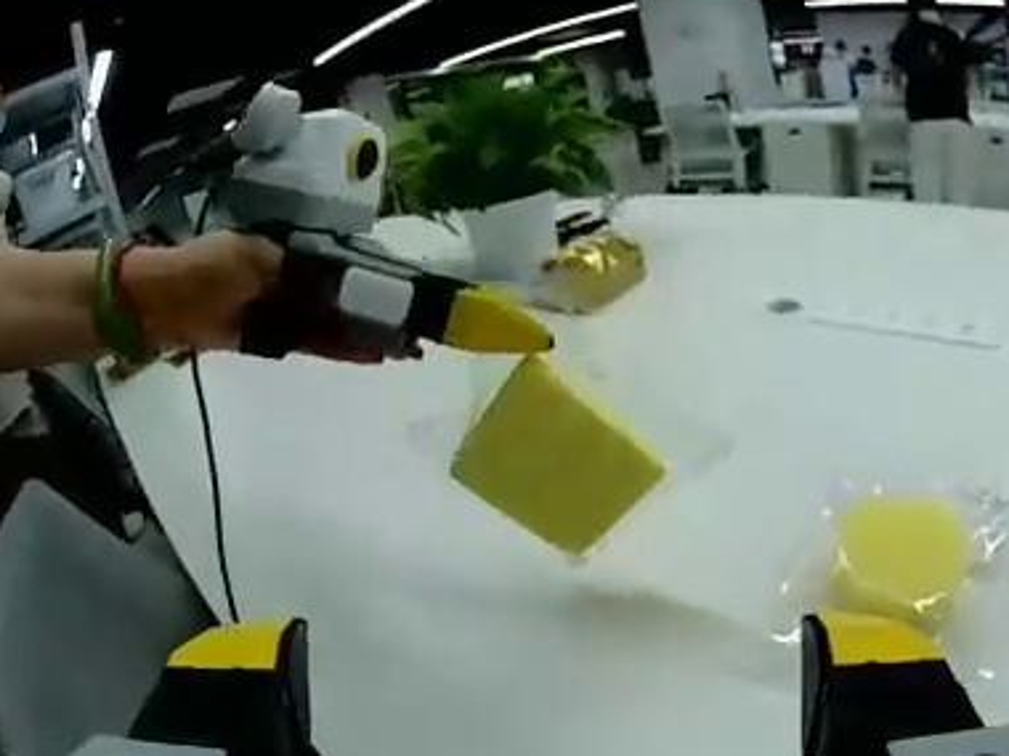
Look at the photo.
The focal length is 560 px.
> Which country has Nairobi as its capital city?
Nairobi is the capital city of Kenya.
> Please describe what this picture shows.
In an office-like room, a person's hand holds a device with a yellow-tipped gripper at a square yellow object above a white table, with a potted plant behind it and a second gripper's jaws in the foreground.
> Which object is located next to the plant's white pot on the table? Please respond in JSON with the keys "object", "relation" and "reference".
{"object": "shiny gold package", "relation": "next to", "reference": "white plant pot"}
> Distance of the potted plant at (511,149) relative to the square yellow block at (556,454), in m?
0.639 m
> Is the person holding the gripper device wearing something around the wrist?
Yes, a green band is visible around the wrist.
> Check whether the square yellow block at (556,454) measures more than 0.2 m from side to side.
No
